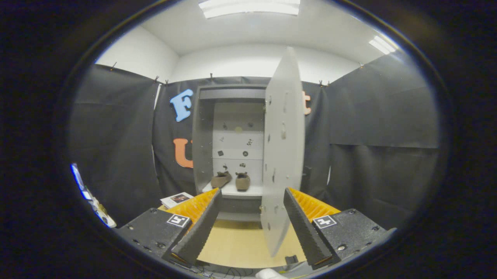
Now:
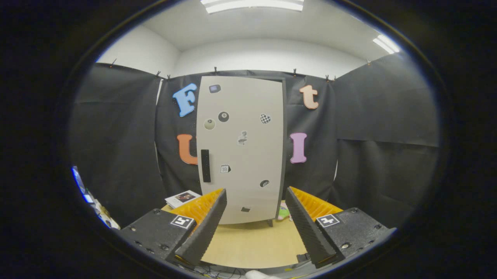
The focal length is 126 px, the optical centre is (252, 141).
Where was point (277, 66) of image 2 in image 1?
[272, 70]
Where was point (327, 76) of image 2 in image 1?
[320, 82]
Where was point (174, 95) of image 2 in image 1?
[171, 100]
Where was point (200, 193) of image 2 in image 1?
[195, 195]
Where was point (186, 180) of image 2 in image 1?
[181, 183]
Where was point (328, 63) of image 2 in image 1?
[322, 68]
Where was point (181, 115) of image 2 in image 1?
[177, 120]
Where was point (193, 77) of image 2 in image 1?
[190, 83]
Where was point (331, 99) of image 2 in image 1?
[324, 104]
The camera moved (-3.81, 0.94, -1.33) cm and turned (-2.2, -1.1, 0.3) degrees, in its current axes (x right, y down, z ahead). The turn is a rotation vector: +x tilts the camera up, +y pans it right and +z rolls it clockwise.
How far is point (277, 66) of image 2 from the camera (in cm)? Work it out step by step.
Same point in image 1: (272, 70)
Lens distortion: too large to triangulate
Depth ~ 109.2 cm
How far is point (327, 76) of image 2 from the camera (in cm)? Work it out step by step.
Same point in image 1: (320, 82)
Lens distortion: too large to triangulate
Depth ~ 102.4 cm
